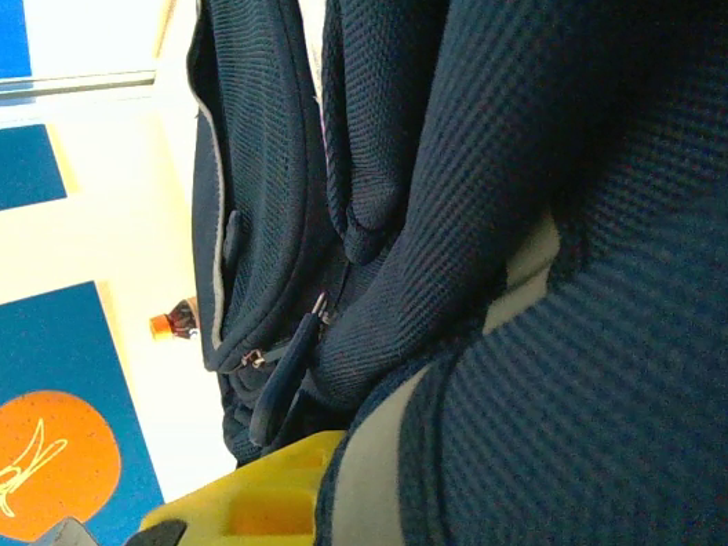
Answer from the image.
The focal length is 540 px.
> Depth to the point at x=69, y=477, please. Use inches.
From where the picture was taken, the point at x=69, y=477 is about 23.7in away.
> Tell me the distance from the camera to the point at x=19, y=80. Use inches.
The distance between the lens and the point at x=19, y=80 is 24.5in.
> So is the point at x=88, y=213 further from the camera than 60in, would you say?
No
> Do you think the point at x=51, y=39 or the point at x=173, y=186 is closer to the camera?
Of the point at x=51, y=39 and the point at x=173, y=186, nearest the camera position is the point at x=51, y=39.
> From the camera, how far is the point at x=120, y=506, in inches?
The scene depth at the point at x=120, y=506 is 24.4in.
